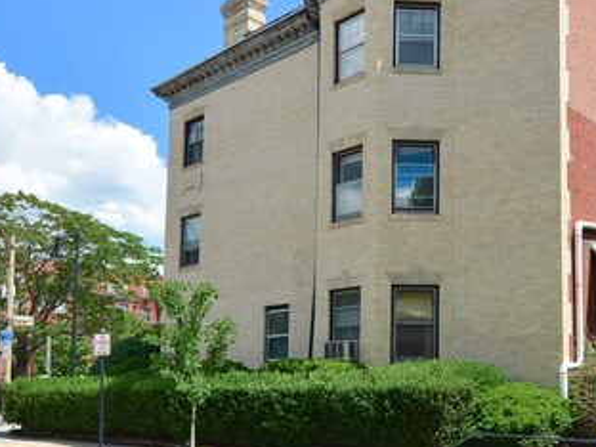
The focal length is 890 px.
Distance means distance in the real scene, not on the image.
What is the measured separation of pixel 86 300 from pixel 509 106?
3973 centimetres

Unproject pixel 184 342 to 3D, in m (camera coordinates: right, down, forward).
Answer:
(-2.01, 2.13, 16.63)

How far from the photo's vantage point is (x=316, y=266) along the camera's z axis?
2096 cm

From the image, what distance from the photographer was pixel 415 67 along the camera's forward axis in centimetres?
1914

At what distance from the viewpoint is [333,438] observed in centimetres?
1552

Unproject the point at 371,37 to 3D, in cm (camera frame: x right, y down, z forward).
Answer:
(162, -413, 1941)

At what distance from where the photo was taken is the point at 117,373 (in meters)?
25.1

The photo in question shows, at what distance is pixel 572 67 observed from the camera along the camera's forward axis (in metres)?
17.3

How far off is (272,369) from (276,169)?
6248 mm

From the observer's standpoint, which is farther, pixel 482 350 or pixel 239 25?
pixel 239 25

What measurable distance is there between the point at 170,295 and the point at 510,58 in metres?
8.17

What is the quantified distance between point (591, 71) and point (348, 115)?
5457 millimetres

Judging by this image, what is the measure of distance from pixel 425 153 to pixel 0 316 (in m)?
39.3

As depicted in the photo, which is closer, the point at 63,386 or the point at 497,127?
the point at 497,127

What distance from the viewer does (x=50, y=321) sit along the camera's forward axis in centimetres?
5949

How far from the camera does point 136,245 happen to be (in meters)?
55.1

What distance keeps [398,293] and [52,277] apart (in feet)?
133

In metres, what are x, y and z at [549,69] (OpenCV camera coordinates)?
(4.93, -3.02, 16.89)

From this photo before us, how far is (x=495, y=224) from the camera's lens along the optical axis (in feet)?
57.6

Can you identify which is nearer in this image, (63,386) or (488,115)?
(488,115)

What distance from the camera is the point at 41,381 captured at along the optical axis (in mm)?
25780
